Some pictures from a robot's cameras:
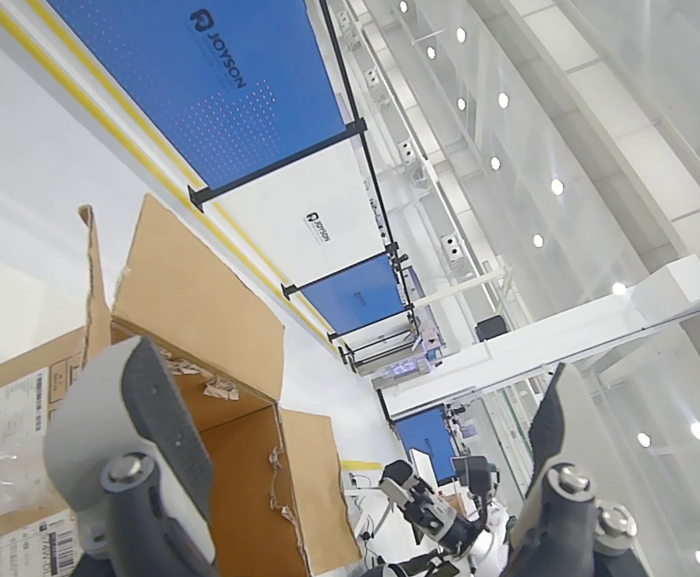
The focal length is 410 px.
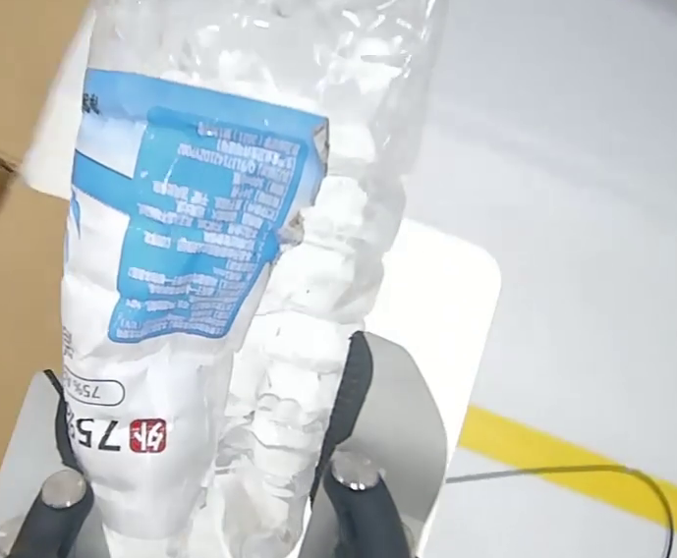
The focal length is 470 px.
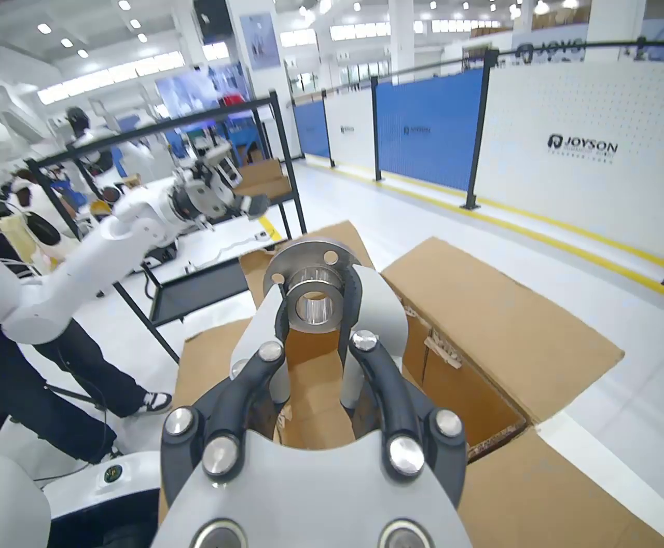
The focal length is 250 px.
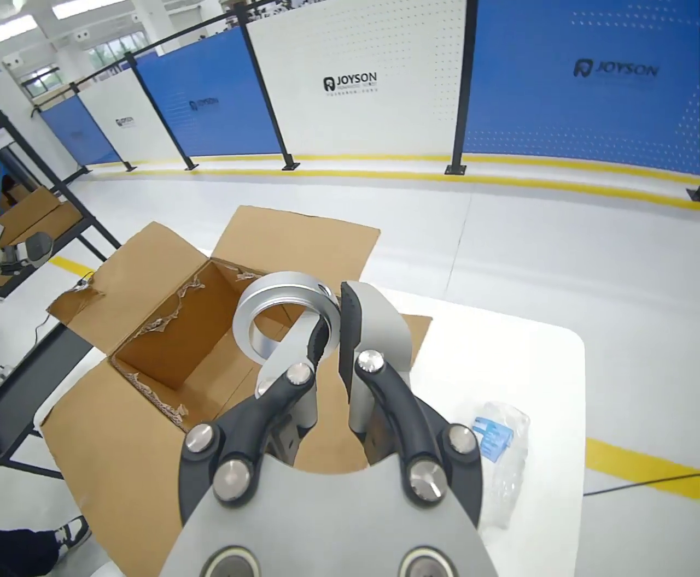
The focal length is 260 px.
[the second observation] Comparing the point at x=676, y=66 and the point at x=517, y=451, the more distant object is the point at x=676, y=66.
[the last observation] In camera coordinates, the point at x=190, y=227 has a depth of 203 cm.
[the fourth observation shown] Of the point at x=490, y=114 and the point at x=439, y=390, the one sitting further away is the point at x=490, y=114.
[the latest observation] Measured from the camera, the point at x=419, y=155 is 209 cm away.
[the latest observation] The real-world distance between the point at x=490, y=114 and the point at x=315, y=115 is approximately 130 cm.
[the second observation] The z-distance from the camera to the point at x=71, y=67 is 24 cm.
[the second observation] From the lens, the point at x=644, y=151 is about 145 cm away.
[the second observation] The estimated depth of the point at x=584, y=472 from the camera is 109 cm.
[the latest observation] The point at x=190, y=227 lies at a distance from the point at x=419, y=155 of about 189 cm.
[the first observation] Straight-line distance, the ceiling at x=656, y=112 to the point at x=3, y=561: 679 cm.
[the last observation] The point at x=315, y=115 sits 212 cm from the camera.
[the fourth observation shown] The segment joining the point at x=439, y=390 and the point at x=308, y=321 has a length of 36 cm.
